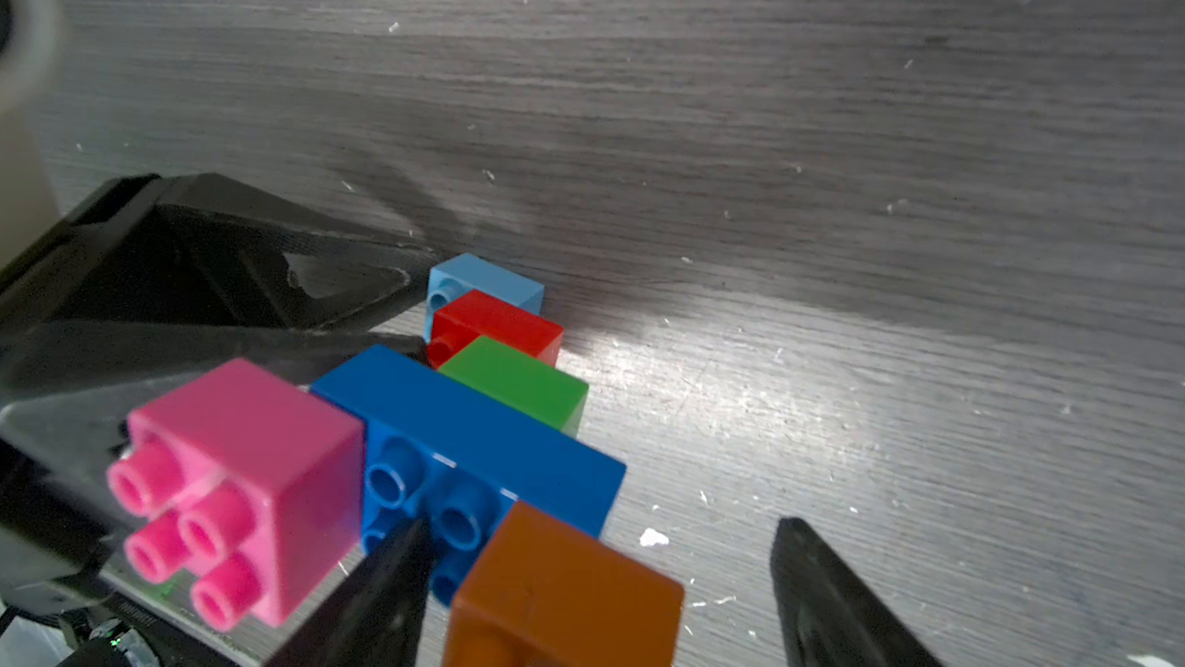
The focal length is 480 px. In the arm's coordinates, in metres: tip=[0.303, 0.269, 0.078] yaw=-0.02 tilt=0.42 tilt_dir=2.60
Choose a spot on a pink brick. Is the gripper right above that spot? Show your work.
Pink brick: at (243, 472)
Where the gripper would land: (693, 386)
Gap right in the image ≈ -0.054 m
Gap up in the image ≈ 0.022 m (measured parallel to the ground, though from here the point appears below the landing spot)
Image right, in the arm's axes = (cos(yaw), sin(yaw)) = (cos(-0.02), sin(-0.02)) = (1.000, -0.020)
Image up, in the arm's axes = (-sin(yaw), cos(yaw)) = (0.020, 1.000)
Move = gap right × image right + gap up × image up = -0.054 × (1.000, -0.020) + 0.022 × (0.020, 1.000) = (-0.054, 0.023) m
Goal = tip + move = (0.303, 0.269) + (-0.054, 0.023) = (0.249, 0.292) m
Length of the move = √((-0.054)² + 0.023²) = 0.059 m
Lined up (within 0.02 m)? 0.059 ≥ 0.02, so no
